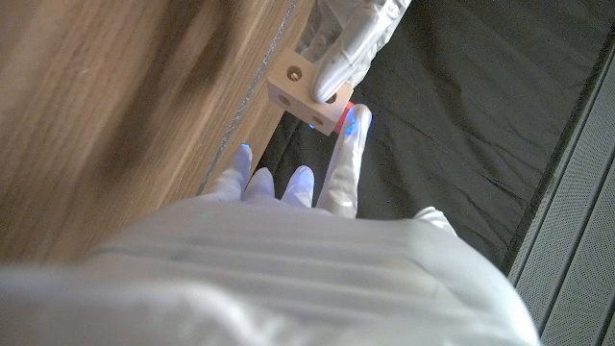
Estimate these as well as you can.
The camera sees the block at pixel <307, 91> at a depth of 0.16 m.
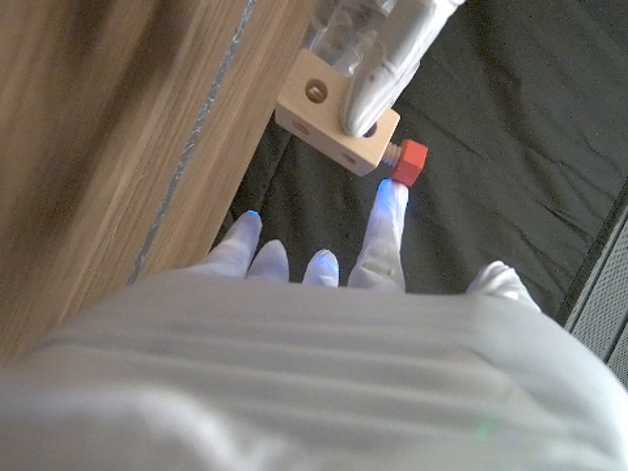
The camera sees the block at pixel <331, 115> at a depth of 0.17 m.
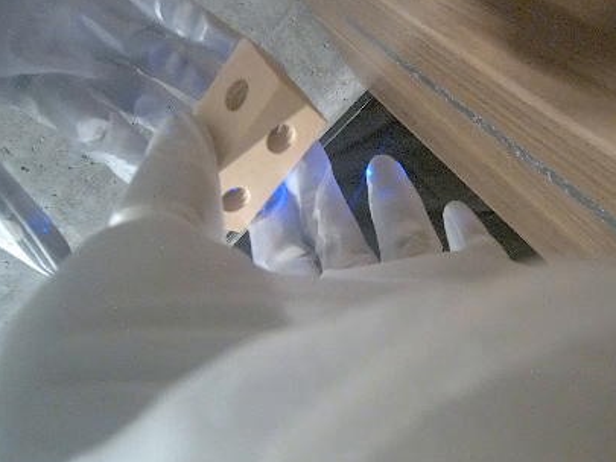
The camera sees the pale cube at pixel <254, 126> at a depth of 0.11 m.
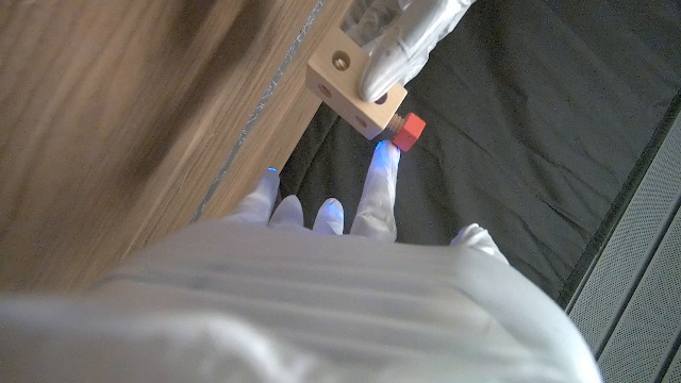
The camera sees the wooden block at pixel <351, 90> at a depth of 0.12 m.
